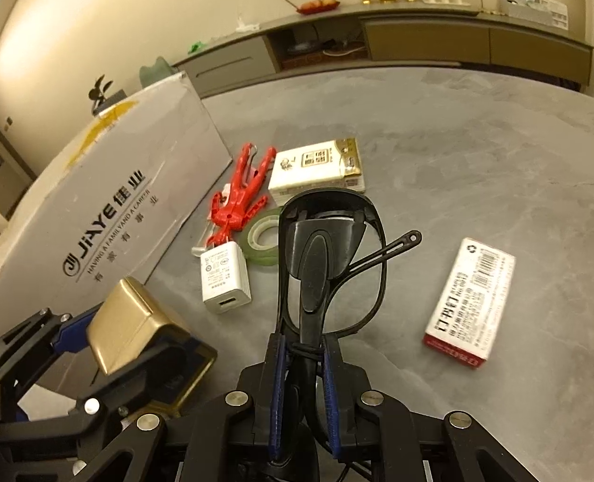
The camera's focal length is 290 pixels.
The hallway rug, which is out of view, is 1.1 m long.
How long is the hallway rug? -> The hallway rug is 1.1 m long.
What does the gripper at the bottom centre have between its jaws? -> A pair of black-framed glasses
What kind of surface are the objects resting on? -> A grey, marble-look tabletop
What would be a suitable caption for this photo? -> A robot gripper works above a table scattered with small boxes and household items.
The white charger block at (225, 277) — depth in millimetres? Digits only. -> 189
